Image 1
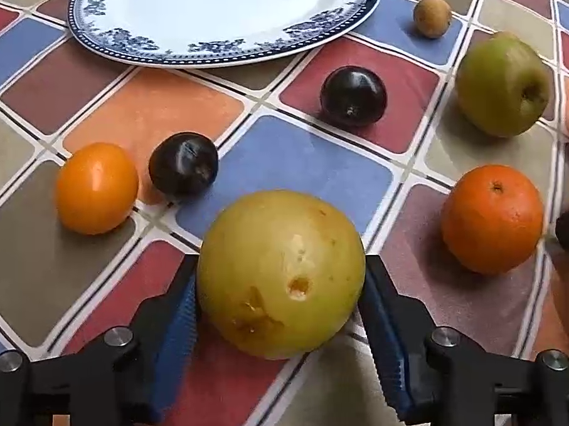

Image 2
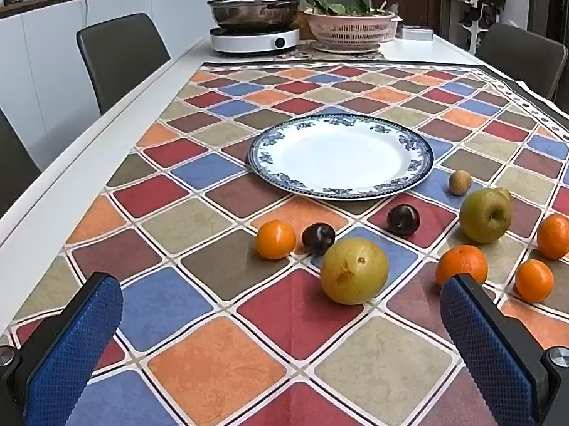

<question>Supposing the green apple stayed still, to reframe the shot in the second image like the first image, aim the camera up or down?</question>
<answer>Down</answer>
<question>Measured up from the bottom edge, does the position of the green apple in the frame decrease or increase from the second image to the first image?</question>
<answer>Increase</answer>
